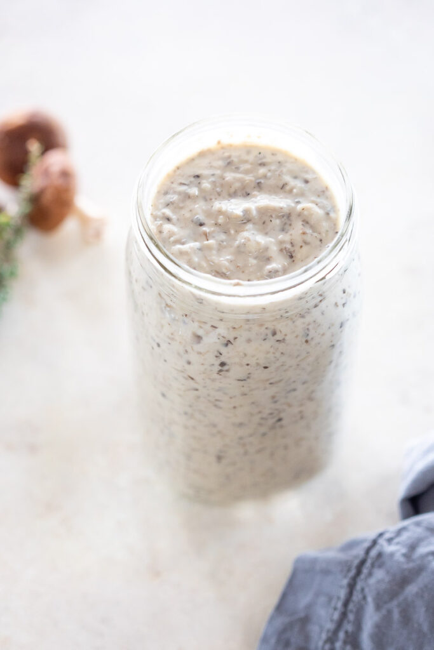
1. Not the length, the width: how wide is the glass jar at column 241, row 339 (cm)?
8.7 cm
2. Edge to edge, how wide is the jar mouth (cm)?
8.5 cm
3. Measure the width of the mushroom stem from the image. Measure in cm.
1.1 cm
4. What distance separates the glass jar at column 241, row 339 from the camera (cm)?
46.7 cm
